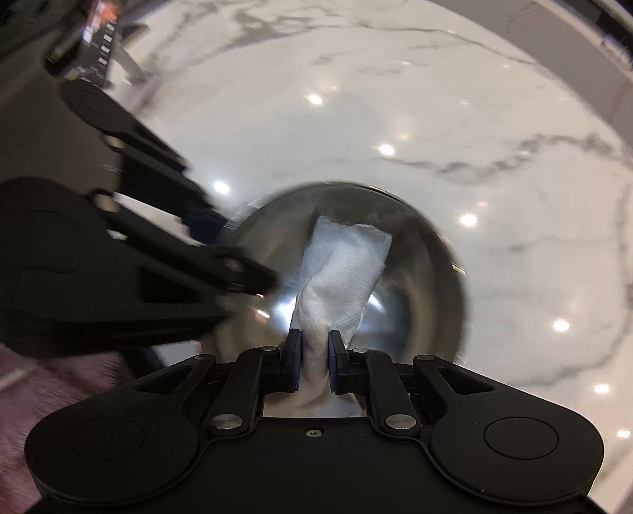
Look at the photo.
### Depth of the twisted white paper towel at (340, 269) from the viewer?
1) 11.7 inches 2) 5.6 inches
2)

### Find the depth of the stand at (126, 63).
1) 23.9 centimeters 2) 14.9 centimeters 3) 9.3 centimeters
1)

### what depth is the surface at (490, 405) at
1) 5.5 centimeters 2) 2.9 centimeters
1)

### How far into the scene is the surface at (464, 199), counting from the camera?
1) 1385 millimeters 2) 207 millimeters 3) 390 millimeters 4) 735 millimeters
2)

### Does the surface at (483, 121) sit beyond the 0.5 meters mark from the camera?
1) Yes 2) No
2)

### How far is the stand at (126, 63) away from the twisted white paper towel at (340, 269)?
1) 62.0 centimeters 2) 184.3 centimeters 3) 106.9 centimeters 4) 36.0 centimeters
4)

